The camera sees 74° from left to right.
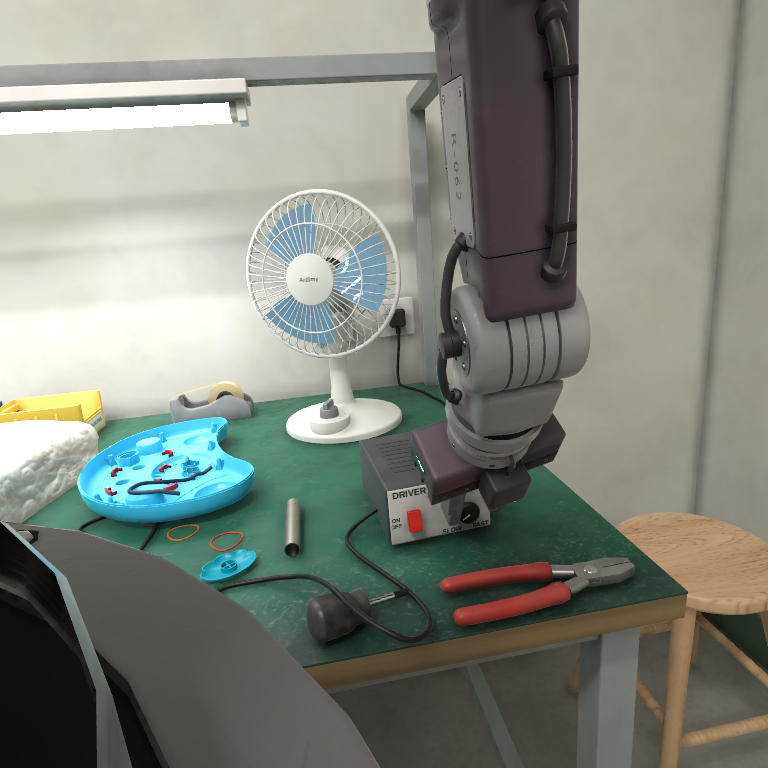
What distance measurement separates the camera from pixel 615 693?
0.49 m

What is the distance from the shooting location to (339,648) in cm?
40.7

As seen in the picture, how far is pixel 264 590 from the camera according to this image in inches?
19.08

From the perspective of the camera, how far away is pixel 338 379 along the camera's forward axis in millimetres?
889

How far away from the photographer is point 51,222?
983mm

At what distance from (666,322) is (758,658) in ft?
2.80

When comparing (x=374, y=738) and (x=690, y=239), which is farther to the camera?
(x=690, y=239)

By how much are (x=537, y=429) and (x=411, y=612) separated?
0.21 meters

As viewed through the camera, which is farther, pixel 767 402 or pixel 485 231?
pixel 767 402

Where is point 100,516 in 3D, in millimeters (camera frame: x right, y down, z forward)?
(-361, 169, 646)

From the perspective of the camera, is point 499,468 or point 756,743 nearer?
point 499,468

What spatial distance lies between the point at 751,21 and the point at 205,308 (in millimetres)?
1299

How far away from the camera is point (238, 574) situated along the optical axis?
1.681ft

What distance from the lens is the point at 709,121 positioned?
1142 millimetres

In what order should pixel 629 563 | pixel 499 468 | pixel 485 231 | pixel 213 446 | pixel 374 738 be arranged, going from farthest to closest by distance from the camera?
pixel 374 738 → pixel 213 446 → pixel 629 563 → pixel 499 468 → pixel 485 231

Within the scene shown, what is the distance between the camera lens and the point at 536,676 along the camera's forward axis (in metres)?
1.25

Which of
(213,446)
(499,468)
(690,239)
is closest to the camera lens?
(499,468)

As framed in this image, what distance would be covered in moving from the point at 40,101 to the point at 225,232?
0.39 m

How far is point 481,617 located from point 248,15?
1084mm

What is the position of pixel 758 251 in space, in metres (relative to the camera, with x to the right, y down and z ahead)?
(0.824, -0.292, 1.116)

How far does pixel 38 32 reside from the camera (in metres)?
0.91

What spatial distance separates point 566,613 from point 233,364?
2.847 ft

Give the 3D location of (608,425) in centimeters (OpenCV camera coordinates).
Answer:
(57.5, 10.6, 129.8)
